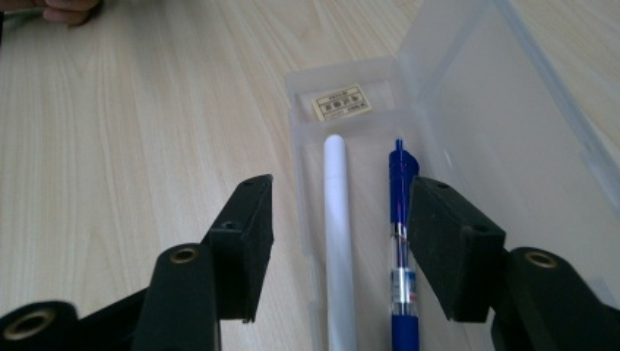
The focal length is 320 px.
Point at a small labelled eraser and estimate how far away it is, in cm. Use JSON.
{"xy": [339, 103], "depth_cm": 20.9}
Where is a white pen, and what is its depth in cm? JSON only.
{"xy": [337, 212], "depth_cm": 16.6}
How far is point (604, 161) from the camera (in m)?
0.085
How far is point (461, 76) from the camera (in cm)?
14.4
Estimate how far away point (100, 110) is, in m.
0.231
